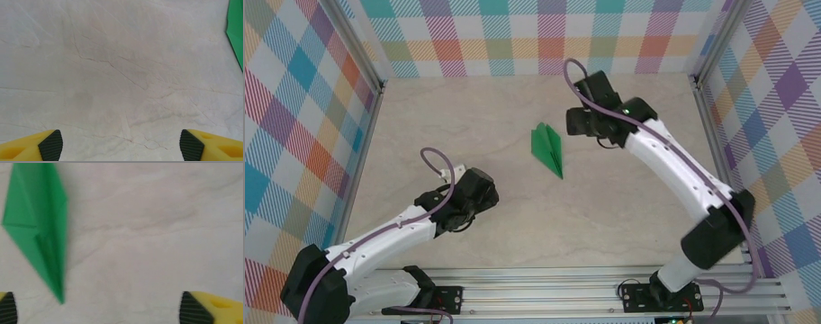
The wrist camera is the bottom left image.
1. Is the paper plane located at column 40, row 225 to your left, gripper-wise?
Yes
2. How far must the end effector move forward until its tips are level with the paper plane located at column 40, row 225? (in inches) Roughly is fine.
Around 8 inches to go.
